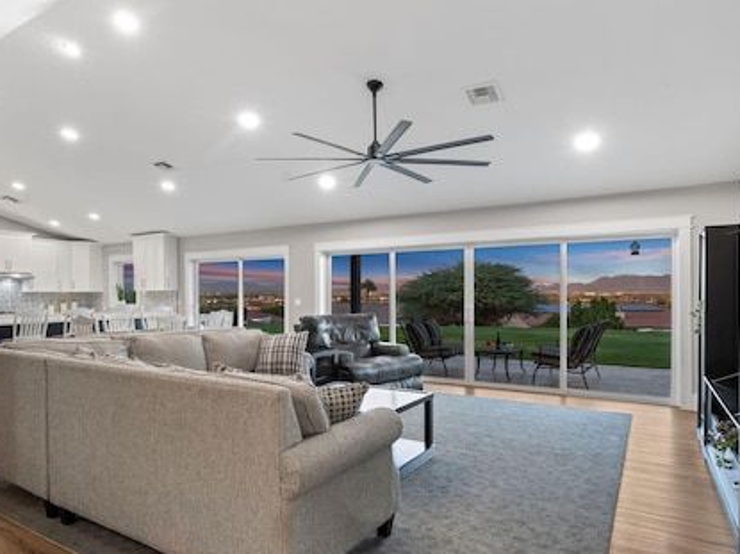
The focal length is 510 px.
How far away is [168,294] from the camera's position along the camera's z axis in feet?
31.9

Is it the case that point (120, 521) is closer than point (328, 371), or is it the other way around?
point (120, 521)

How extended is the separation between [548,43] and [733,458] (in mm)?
2839

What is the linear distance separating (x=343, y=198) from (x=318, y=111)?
234 cm

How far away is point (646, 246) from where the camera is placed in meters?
6.34

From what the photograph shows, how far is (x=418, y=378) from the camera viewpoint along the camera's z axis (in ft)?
19.9

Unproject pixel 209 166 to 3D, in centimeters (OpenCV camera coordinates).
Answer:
(-204, -139, 631)

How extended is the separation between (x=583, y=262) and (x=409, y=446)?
12.9ft

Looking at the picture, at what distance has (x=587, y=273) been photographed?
663 centimetres

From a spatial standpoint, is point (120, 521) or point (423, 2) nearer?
point (120, 521)

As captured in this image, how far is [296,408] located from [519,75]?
3161mm

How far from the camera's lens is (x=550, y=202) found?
6.54 m

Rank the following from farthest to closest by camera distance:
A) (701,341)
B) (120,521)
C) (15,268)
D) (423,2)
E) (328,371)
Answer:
1. (15,268)
2. (328,371)
3. (701,341)
4. (423,2)
5. (120,521)

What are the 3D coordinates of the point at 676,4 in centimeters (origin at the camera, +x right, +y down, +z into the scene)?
(173, -156, 319)

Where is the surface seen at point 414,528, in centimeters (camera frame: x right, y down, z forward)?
(22, 130, 264)

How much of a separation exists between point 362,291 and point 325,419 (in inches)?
244

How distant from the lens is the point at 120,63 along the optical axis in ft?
14.1

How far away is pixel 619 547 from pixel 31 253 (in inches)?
406

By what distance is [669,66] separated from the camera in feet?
12.5

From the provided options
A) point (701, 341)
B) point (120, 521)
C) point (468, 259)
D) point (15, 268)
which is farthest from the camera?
point (15, 268)

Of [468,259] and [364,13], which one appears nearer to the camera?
[364,13]

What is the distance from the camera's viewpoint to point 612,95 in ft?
13.8

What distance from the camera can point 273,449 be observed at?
1758mm
